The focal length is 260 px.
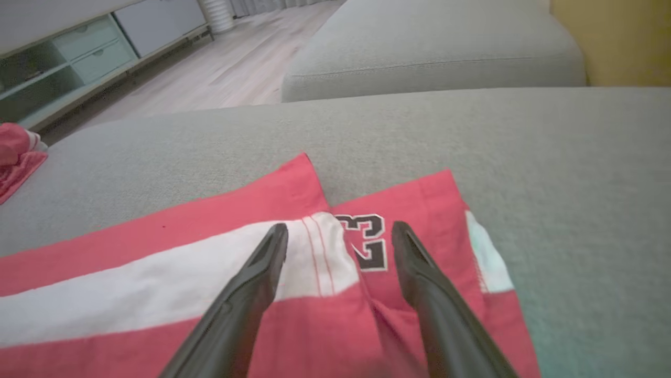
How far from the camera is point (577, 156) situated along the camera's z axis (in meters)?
0.167

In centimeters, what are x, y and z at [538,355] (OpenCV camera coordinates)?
(8.1, 5.8, 10.0)

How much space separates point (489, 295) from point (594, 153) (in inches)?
5.56

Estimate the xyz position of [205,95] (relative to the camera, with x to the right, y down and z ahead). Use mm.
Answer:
(-778, -686, 1529)

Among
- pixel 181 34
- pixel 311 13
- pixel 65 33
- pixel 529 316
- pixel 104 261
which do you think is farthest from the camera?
pixel 311 13

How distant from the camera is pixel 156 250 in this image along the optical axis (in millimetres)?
158

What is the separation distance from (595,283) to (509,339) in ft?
0.176

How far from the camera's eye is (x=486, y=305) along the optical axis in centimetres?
11.0

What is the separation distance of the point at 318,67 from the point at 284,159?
366mm

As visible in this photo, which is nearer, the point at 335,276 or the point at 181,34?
the point at 335,276

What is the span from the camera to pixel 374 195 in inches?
6.24

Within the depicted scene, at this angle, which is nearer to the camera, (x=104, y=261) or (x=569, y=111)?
(x=104, y=261)

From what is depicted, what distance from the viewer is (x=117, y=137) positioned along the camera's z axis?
350 millimetres

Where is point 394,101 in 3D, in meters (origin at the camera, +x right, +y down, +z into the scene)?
(0.061, -0.114, 0.270)

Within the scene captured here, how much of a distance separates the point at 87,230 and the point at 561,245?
13.05 inches

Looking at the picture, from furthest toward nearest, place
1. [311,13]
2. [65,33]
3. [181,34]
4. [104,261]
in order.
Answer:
[311,13] → [181,34] → [65,33] → [104,261]

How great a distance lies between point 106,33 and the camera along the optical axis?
5.536 ft

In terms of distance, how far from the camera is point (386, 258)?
128 mm

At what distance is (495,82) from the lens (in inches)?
16.36

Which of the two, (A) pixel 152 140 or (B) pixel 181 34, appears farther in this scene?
(B) pixel 181 34

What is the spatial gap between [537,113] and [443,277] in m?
0.215

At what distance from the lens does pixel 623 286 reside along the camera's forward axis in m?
0.109

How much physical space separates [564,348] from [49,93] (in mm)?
2553
